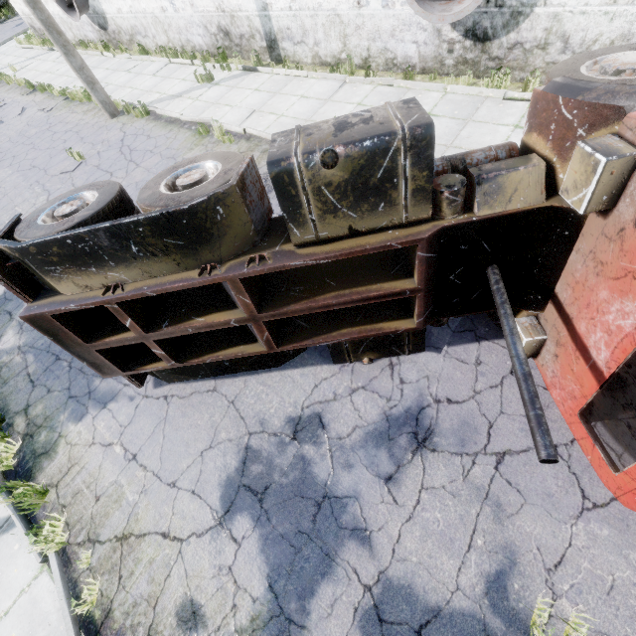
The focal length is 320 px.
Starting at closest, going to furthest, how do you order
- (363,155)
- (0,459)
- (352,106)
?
1. (363,155)
2. (0,459)
3. (352,106)

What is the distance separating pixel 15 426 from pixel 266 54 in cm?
1295

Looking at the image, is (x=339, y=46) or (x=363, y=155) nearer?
(x=363, y=155)

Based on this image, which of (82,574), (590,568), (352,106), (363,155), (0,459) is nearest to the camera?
(363,155)

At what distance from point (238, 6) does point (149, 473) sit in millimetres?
13674

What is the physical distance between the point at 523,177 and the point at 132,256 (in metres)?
3.87

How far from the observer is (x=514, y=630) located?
123 inches

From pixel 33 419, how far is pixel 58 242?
4289 mm

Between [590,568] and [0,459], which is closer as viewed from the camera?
[590,568]

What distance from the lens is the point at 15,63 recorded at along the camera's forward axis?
19.3 metres

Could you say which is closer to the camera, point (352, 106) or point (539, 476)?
point (539, 476)

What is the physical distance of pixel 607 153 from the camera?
2.23 m

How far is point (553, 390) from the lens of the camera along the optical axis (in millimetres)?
3748

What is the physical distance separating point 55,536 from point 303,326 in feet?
14.6

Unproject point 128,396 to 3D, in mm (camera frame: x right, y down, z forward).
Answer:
(-3244, 1337, 5449)

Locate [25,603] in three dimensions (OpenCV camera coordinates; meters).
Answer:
(-3.83, 3.74, 4.16)

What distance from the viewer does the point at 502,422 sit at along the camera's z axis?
4047mm

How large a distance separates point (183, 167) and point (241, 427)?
358 cm

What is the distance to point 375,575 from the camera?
140 inches

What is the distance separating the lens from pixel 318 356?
507cm

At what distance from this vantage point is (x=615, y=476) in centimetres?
296

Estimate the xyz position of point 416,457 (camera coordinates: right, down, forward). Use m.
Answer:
(1.26, 1.78, 4.05)

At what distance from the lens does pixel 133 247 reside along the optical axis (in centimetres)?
325
